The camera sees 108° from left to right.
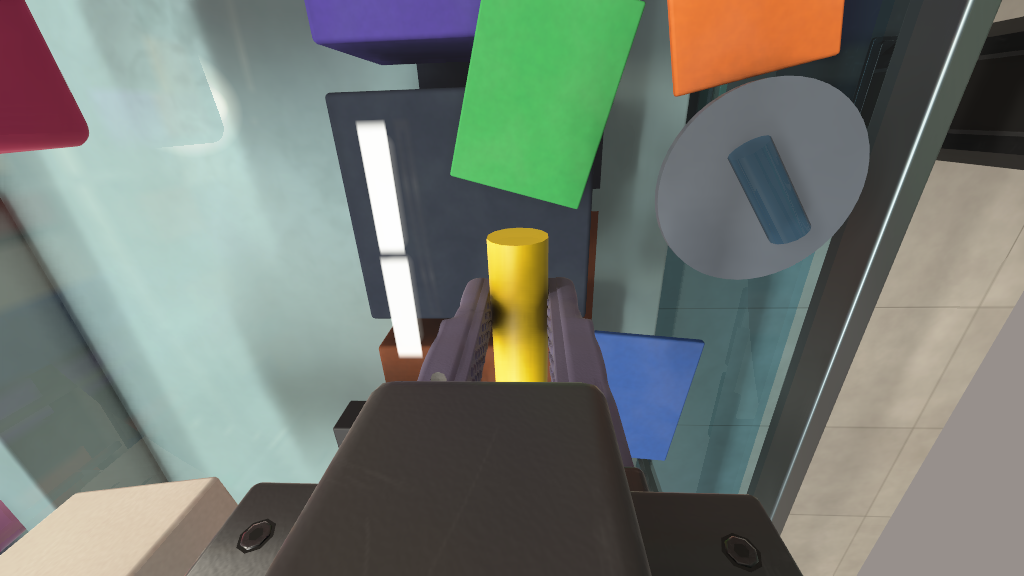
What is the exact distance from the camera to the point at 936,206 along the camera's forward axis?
1.065 m

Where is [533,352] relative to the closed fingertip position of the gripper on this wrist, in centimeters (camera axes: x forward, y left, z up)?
(-1.4, -0.5, -2.3)

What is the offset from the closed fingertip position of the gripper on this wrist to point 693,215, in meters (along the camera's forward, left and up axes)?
(0.069, -0.110, 0.049)

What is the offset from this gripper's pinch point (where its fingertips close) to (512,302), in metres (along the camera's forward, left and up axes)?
(-0.024, 0.004, -0.003)

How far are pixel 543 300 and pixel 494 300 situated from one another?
0.76 inches

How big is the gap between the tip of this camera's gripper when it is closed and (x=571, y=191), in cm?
11.4

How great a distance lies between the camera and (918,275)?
115.1cm

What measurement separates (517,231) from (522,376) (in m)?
0.060

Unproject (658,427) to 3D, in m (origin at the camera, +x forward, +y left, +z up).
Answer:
(0.331, -0.129, -0.123)

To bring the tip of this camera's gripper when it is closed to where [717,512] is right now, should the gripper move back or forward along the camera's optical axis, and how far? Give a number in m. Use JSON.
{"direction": "back", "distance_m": 0.113}

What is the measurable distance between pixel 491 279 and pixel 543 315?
0.026 meters

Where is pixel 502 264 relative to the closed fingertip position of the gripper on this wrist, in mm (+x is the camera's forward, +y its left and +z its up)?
(-29, 7, 12)

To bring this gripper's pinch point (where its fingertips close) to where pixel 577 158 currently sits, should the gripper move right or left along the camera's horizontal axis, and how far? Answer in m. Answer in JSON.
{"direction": "right", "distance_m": 0.039}

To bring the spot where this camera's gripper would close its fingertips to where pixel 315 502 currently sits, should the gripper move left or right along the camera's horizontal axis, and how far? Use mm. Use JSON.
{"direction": "left", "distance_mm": 22}

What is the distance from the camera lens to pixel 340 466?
0.039 m

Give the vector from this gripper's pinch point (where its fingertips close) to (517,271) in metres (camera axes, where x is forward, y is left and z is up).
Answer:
(-0.030, 0.002, 0.009)

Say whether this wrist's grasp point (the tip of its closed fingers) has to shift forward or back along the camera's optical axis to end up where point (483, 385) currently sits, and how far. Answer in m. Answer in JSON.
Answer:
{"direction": "back", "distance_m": 0.119}

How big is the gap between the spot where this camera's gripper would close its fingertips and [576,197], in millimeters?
115

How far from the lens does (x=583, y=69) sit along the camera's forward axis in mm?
224

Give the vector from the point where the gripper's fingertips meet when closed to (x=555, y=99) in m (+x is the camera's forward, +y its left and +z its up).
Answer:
(0.062, -0.023, 0.118)
